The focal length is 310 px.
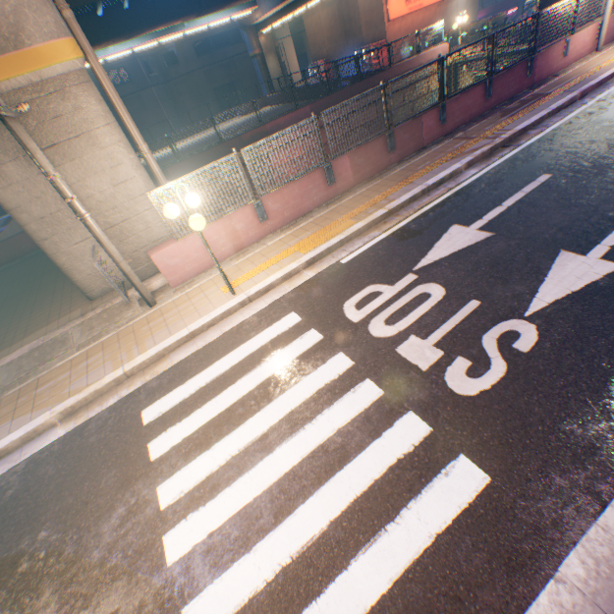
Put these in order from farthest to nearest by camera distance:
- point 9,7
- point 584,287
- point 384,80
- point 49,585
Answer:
point 384,80
point 9,7
point 584,287
point 49,585

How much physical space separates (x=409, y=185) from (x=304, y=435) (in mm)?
7301

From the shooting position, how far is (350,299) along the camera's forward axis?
5.99 m

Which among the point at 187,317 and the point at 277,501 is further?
the point at 187,317

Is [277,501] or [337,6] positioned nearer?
[277,501]

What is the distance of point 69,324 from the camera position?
7716 mm

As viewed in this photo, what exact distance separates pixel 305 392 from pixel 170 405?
2374mm

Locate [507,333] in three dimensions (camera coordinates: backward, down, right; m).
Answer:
(-4.39, 0.37, 2.81)

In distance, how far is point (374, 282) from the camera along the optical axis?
242 inches

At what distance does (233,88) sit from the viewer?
47394 mm

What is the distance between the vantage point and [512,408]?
11.9 feet

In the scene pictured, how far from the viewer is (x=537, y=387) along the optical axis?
3.71 metres

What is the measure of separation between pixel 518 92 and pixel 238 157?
11318 millimetres

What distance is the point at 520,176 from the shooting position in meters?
7.61

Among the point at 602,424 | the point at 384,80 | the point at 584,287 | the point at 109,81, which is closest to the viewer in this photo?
the point at 602,424

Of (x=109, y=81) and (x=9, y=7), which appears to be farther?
(x=109, y=81)

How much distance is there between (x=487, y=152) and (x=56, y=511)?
478 inches

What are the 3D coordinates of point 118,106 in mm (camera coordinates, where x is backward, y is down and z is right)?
(-7484, -4750, -4469)

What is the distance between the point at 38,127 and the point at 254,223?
484cm

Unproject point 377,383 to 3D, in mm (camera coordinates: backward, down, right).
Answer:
(-4399, 1075, 993)

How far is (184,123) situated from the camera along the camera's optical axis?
4498 centimetres

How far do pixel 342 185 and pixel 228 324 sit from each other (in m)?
5.56

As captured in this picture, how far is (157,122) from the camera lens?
41.5m
